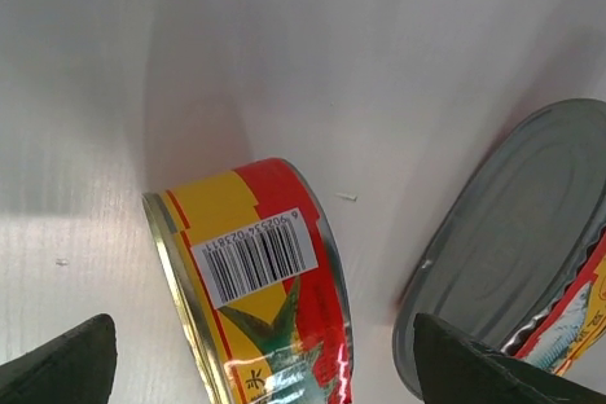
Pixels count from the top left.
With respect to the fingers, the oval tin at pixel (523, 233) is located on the right.
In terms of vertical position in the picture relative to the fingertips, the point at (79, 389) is further down.
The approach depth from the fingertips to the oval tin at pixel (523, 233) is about 59 millimeters.
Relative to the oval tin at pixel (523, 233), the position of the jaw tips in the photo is lower.
